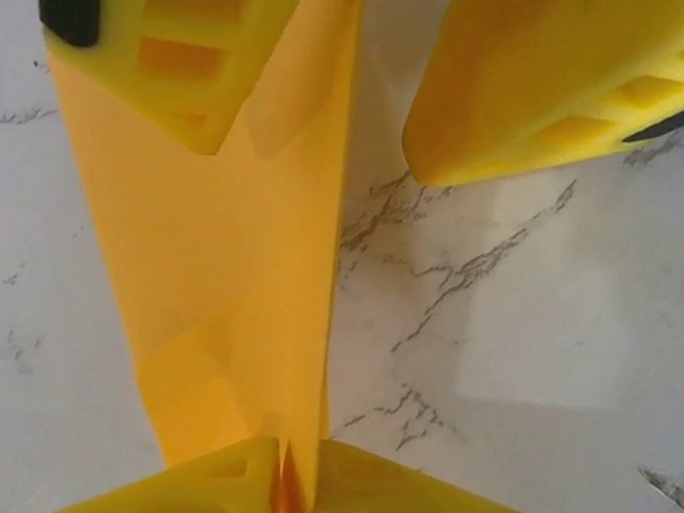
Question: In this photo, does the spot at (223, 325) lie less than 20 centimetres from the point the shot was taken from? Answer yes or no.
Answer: yes

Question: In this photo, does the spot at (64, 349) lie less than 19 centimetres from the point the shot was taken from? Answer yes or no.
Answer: yes

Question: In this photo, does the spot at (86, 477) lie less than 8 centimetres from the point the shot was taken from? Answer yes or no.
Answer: no

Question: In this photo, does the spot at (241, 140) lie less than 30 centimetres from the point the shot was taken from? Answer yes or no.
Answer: yes

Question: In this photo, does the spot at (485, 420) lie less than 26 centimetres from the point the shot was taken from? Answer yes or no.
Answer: yes

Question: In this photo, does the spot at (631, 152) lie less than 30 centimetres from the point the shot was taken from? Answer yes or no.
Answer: yes

